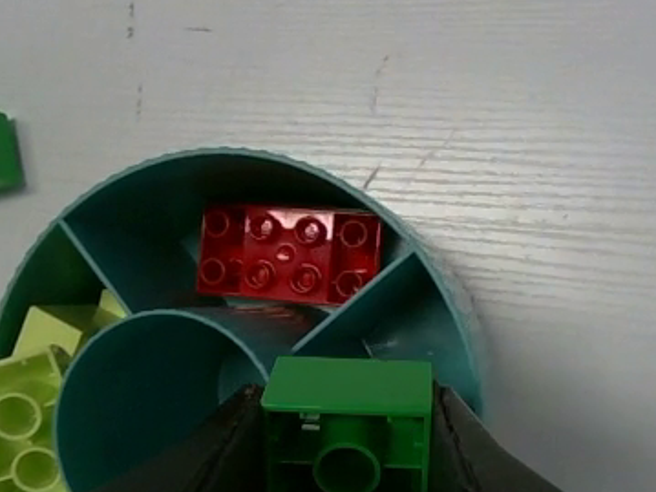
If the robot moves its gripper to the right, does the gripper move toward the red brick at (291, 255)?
No.

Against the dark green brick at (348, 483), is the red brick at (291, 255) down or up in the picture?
Up.

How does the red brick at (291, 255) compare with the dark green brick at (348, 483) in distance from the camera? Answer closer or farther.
Farther.

